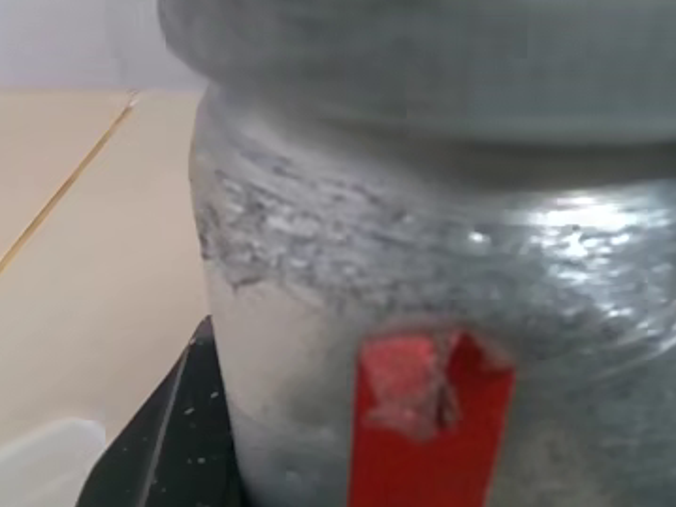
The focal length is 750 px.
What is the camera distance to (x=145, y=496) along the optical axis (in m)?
0.062

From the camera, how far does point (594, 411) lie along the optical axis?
0.054 meters

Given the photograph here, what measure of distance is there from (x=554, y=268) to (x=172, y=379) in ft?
0.130

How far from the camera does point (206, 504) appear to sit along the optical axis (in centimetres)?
6.1

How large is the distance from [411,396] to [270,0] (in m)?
0.030

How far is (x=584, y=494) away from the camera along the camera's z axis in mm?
55

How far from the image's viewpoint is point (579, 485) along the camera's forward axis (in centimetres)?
5.5

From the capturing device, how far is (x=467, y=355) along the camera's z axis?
0.175ft

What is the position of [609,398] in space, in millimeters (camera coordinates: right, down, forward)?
(20, 11, 53)

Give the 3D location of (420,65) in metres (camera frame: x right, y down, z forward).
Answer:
(0.006, -0.013, 0.050)

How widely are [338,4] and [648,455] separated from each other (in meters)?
0.040

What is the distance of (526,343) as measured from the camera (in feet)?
0.174

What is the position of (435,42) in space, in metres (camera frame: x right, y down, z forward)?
(0.007, -0.014, 0.050)

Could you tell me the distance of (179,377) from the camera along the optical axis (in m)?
0.073

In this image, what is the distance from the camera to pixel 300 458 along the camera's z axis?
0.190 ft

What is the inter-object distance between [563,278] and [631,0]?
0.019 metres
